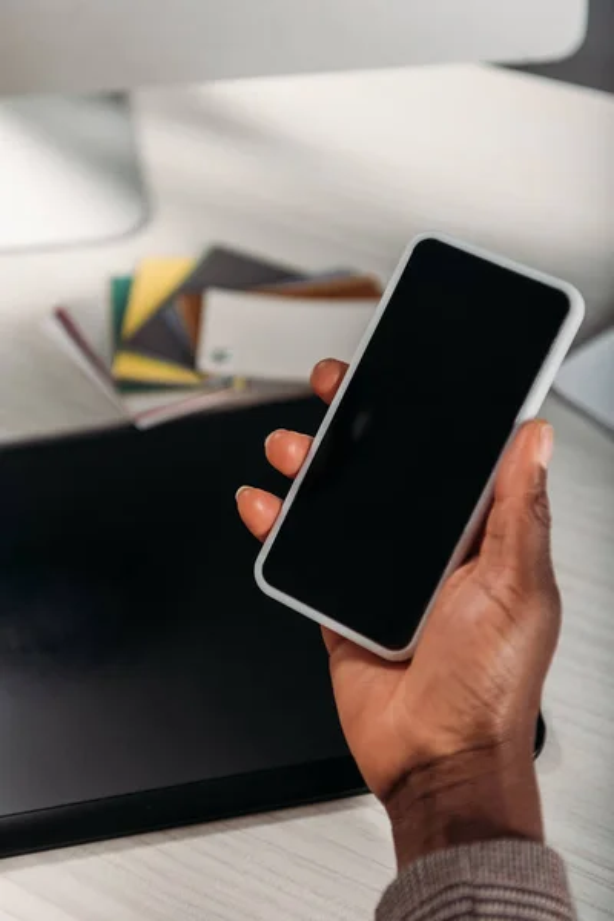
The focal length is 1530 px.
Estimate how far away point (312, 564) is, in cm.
57.3
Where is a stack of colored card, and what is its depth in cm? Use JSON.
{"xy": [215, 333], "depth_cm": 73.2}
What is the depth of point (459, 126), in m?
0.902
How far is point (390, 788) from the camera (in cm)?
54.8
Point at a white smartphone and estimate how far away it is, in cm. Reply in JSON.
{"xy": [418, 442], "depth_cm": 56.7}
